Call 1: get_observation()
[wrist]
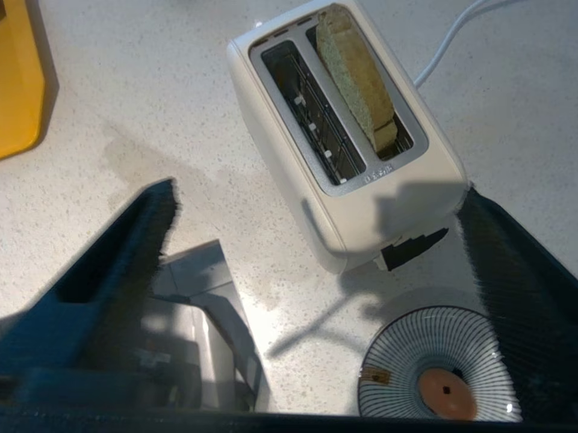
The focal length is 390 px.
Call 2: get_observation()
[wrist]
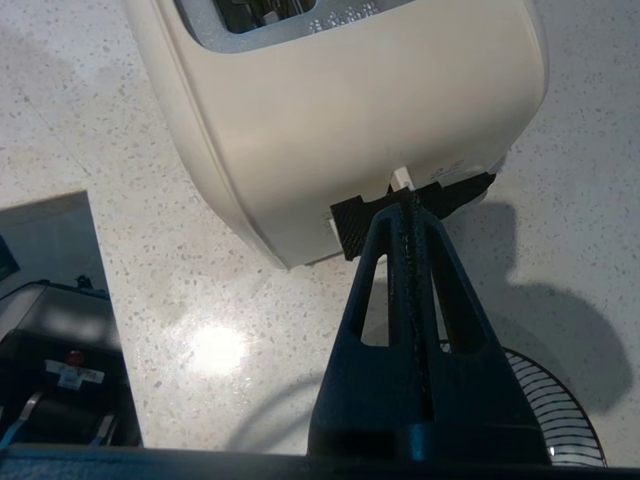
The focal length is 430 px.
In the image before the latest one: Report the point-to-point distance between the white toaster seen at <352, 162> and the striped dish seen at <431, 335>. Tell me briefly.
~23.1cm
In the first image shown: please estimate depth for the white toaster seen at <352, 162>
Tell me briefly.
29.5cm from the camera.
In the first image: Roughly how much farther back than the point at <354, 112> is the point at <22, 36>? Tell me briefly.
Looks like 18.8cm.
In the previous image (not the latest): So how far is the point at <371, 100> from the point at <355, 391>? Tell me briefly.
That's roughly 32.0cm.
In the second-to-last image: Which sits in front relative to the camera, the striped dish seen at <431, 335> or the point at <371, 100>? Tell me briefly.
It looks like the point at <371, 100> is nearer.
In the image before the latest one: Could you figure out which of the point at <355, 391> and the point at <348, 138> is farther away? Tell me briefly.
The point at <355, 391> is the more distant one.
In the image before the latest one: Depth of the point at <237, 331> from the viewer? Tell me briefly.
That's 44.0cm.
